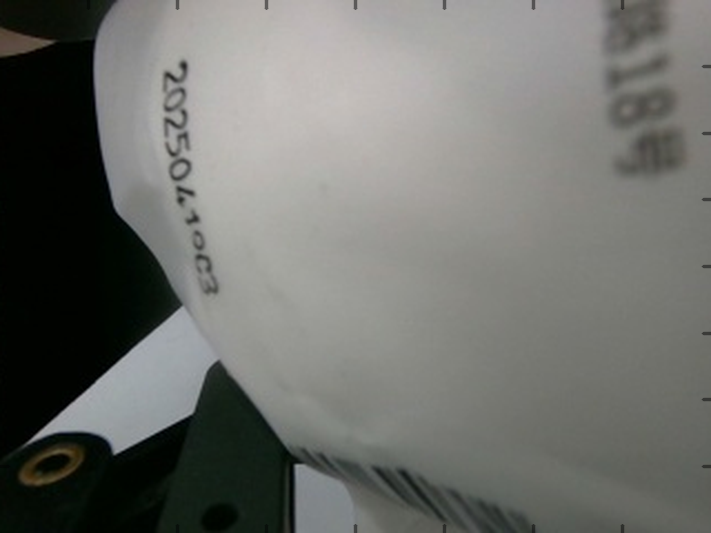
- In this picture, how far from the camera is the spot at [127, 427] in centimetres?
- around 29 cm
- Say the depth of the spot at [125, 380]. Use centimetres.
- around 34 cm
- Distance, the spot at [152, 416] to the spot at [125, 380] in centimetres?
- around 6 cm
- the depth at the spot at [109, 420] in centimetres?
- around 31 cm
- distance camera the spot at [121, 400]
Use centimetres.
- around 32 cm
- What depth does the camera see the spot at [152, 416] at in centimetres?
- around 29 cm
